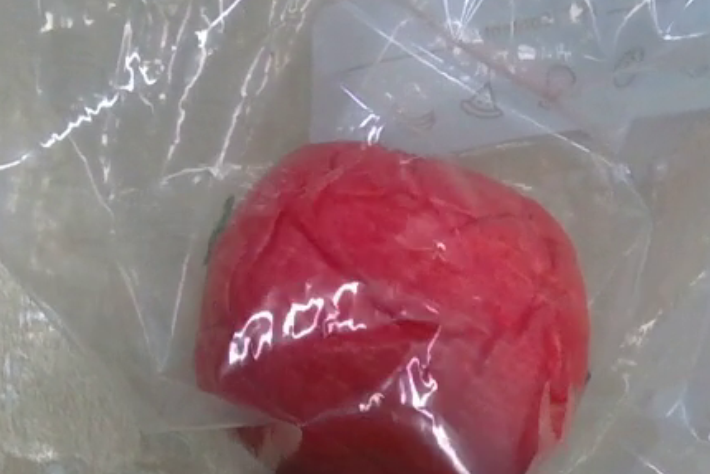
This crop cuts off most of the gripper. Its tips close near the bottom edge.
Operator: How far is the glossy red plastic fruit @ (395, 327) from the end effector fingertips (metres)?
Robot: roughly 0.057 m
